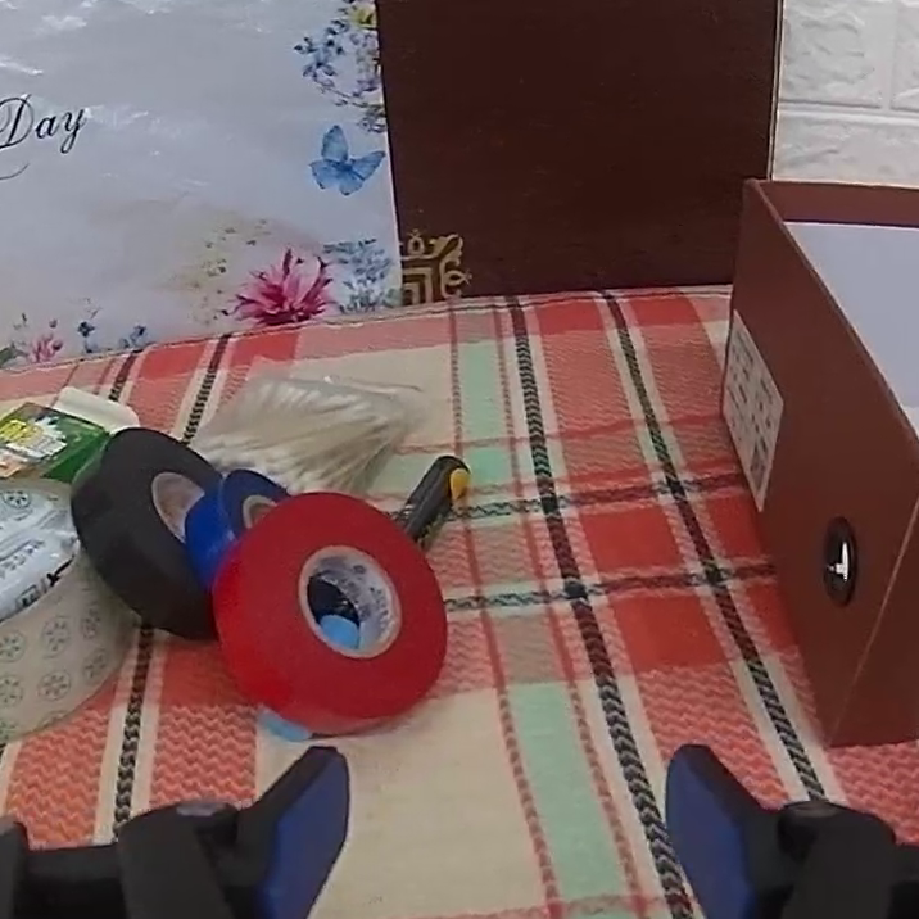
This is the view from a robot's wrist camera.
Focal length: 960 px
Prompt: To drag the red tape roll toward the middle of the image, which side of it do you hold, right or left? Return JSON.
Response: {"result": "right"}

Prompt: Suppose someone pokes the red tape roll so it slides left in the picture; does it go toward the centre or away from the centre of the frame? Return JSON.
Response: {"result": "away from the centre"}

